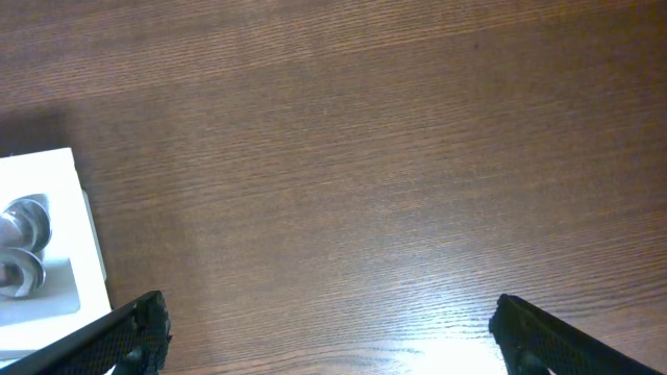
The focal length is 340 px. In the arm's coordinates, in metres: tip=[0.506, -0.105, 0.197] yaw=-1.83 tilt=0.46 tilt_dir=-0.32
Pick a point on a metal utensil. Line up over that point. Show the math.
Metal utensil: pixel (22, 267)
Where the gripper would land: (324, 232)
Offset right in the picture ≈ -0.224 m
Offset up in the picture ≈ -0.023 m
Picture right, in the arm's axes = (cos(yaw), sin(yaw)) = (cos(-1.83), sin(-1.83)) = (-0.256, -0.967)
Picture up, in the arm's axes = (-sin(yaw), cos(yaw)) = (0.967, -0.256)
Move = offset right × picture right + offset up × picture up = -0.224 × (-0.256, -0.967) + (-0.023) × (0.967, -0.256) = (0.035, 0.222) m
Goal = tip + move = (0.506, -0.105) + (0.035, 0.222) = (0.541, 0.117) m
Length of the move = √(0.035² + 0.222²) = 0.225 m
Lined up before moving (within 0.02 m)? 0.225 ≥ 0.02, so no
